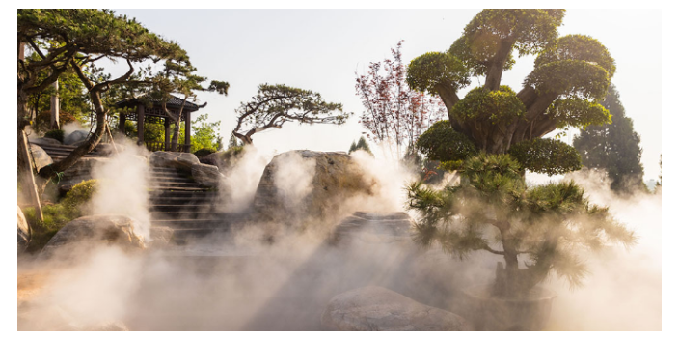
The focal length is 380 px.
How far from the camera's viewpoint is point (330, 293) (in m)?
4.48

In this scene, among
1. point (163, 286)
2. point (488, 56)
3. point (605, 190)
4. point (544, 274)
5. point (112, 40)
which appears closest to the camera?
point (544, 274)

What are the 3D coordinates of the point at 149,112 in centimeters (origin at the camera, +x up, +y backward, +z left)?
(273, -1831, 906)

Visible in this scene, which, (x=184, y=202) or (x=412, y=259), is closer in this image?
(x=412, y=259)

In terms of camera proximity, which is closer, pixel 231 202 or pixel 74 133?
pixel 231 202

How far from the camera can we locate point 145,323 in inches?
139

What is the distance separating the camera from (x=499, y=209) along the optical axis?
11.4ft

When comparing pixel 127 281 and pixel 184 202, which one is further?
pixel 184 202

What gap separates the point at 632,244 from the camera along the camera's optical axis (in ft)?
11.1

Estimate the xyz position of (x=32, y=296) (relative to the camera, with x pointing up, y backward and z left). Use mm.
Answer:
(-1183, -3619, 2888)

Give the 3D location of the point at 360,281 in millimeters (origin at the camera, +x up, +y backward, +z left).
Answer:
(-1388, -4797, -258)

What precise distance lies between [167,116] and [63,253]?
13.9 meters

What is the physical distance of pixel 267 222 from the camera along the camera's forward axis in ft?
22.1

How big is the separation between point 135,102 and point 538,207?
18227mm

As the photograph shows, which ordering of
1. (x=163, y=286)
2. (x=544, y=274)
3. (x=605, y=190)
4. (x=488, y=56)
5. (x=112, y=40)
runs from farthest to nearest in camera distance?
1. (x=605, y=190)
2. (x=488, y=56)
3. (x=112, y=40)
4. (x=163, y=286)
5. (x=544, y=274)

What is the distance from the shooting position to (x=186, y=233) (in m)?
7.00

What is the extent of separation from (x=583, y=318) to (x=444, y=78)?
4942 millimetres

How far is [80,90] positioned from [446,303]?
21.4 metres

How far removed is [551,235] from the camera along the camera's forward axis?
342 centimetres

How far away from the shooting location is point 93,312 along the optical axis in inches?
135

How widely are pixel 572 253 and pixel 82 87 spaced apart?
2270cm

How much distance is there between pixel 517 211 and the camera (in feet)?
11.3

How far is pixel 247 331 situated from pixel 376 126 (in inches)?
329
